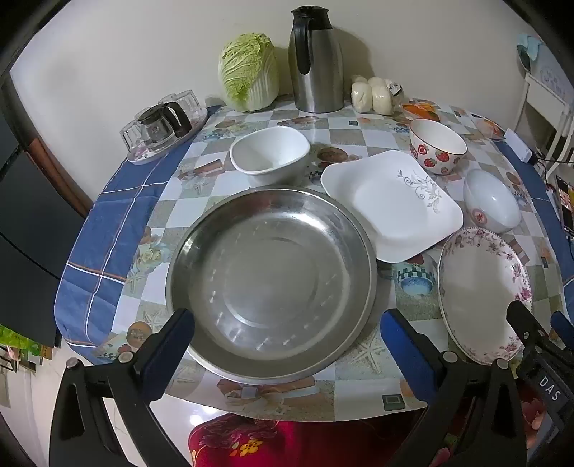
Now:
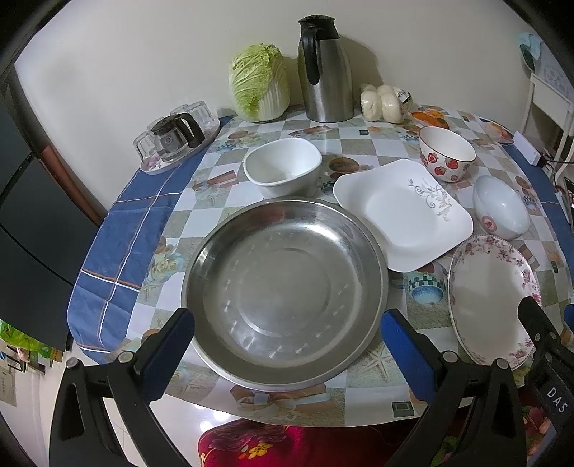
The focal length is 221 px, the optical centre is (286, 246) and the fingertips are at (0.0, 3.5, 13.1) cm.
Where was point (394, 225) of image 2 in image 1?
[383, 216]
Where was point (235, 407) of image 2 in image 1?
[222, 402]
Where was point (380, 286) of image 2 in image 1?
[369, 277]
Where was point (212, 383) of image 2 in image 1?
[199, 377]
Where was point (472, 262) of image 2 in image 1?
[462, 254]
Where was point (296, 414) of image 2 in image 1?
[285, 408]
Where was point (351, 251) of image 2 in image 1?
[339, 241]
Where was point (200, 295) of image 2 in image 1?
[186, 286]
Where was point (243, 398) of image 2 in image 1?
[231, 392]
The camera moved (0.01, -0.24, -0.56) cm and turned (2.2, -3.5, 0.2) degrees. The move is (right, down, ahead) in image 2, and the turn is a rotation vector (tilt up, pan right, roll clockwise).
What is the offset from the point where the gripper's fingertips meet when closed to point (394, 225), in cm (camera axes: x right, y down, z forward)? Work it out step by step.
In image 1: (383, 216)
Lens distortion: small
With the camera's turn undone = (383, 216) rotated by (-2.2, 3.5, -0.2) degrees = (399, 223)
Parallax in x = 399 − 394 = 5 px, too small to triangulate
Depth ≈ 26.8 cm
Right of the camera ≈ 14.3 cm
Down from the camera ≈ -2.8 cm
From the fingertips = (right, down, depth) − fingertips = (14.3, -2.8, 26.8) − (0.0, 3.5, 13.1) = (14.3, -6.3, 13.7) cm
Would closing now pinch that exact spot? no
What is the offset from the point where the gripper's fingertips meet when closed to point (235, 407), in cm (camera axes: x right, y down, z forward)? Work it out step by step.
In image 1: (222, 402)
Lens distortion: too large to triangulate
Depth ≈ 16.1 cm
Right of the camera ≈ -4.7 cm
Down from the camera ≈ 14.9 cm
From the fingertips = (right, down, depth) − fingertips = (-4.7, 14.9, 16.1) − (0.0, 3.5, 13.1) = (-4.7, 11.4, 3.0) cm
Would closing now pinch that exact spot? no
